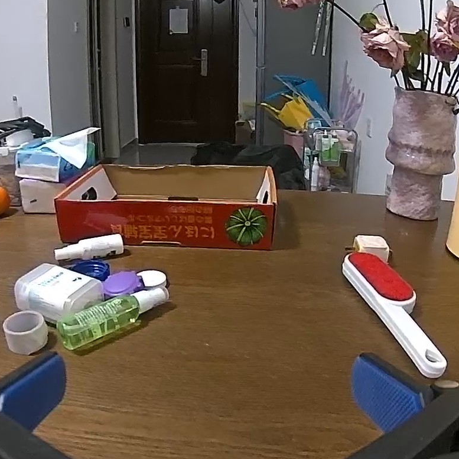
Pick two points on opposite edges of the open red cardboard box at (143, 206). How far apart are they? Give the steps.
Real span ≈ 33.5 cm
Edge pixels: (52, 205), (277, 208)
Span in the image = √((277 − 52)² + (208 − 205)²) = 225 px
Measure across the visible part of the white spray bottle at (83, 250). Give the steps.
Real span ≈ 10.1 cm
Edge pixels: (54, 255), (123, 244)
Span in the image = √((123 − 54)² + (255 − 244)²) = 70 px
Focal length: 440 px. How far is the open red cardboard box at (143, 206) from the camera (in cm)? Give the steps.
Depth = focal length × real span ÷ span in the image = 440 × 33.5 ÷ 225 = 65.5 cm
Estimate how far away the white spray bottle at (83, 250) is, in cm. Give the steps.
Depth = focal length × real span ÷ span in the image = 440 × 10.1 ÷ 70 = 63.5 cm
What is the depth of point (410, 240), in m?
0.688
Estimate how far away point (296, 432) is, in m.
0.327
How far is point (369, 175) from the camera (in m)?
2.053
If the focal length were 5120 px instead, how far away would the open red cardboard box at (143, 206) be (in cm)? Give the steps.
Depth = focal length × real span ÷ span in the image = 5120 × 33.5 ÷ 225 = 762.3 cm
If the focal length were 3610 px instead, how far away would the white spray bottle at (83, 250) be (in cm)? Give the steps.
Depth = focal length × real span ÷ span in the image = 3610 × 10.1 ÷ 70 = 520.9 cm
